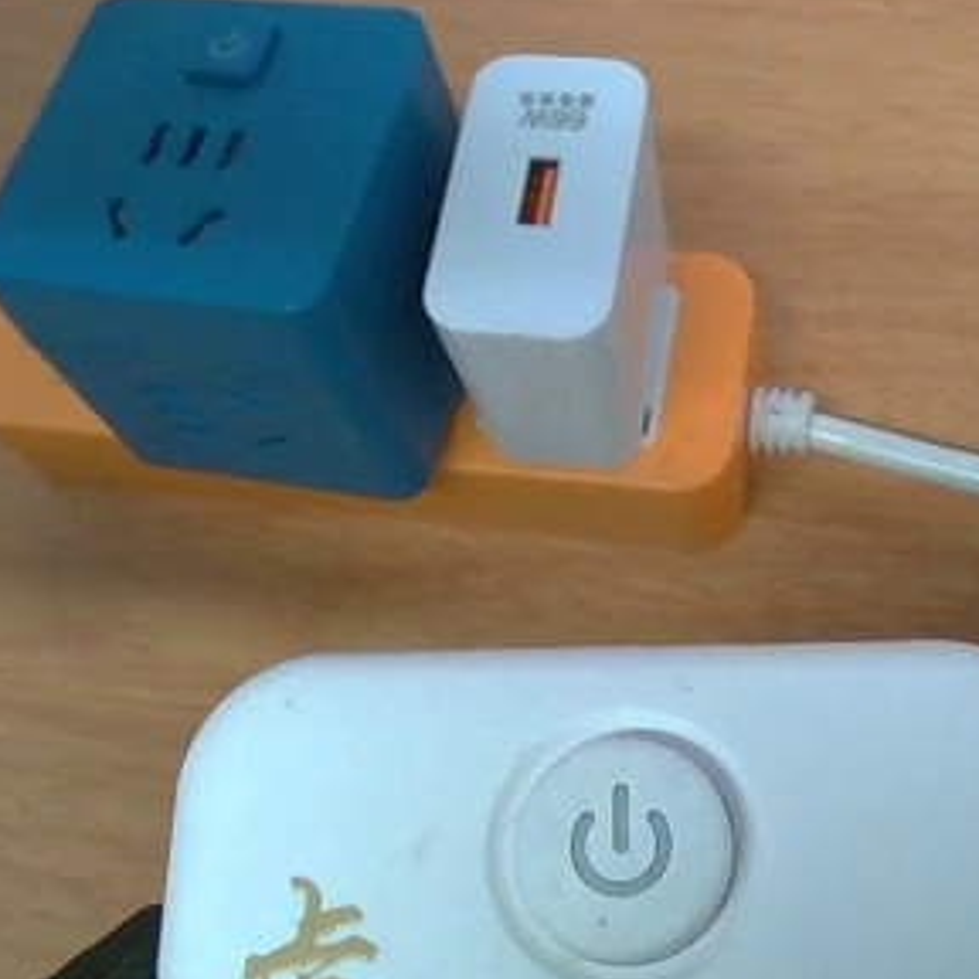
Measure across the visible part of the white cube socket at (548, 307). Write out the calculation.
Actual span ≈ 6.8 cm
Edges: (548, 56), (548, 464)
Span in pixels = 464 - 56 = 408 px
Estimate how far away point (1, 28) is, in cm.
34.5
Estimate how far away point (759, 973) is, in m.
0.076
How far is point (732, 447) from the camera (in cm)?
23.9
